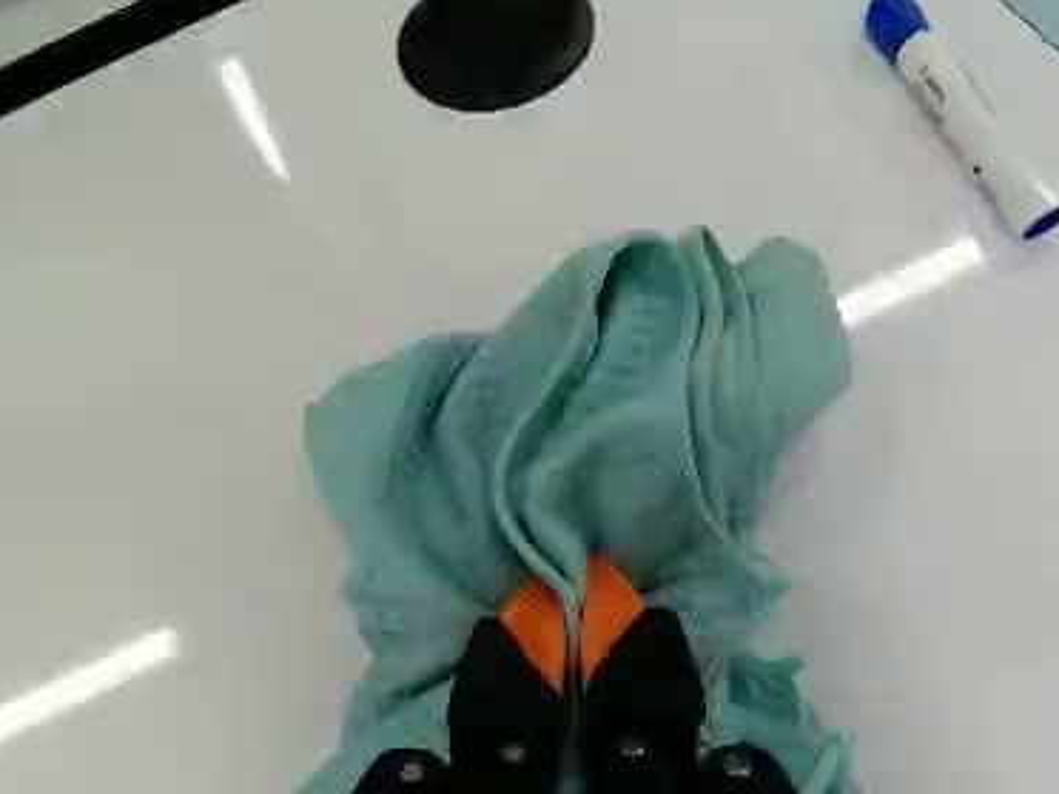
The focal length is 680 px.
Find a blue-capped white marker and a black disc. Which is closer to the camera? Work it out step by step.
Blue-capped white marker: at (1031, 209), depth ~ 23.3 cm
Black disc: at (499, 32), depth ~ 30.3 cm
Compare the depths: 23.3 < 30.3
Closer: blue-capped white marker
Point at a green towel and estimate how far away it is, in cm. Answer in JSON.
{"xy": [619, 422], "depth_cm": 14.4}
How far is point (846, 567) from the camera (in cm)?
21.3
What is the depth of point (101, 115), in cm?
31.5
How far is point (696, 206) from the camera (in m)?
0.264
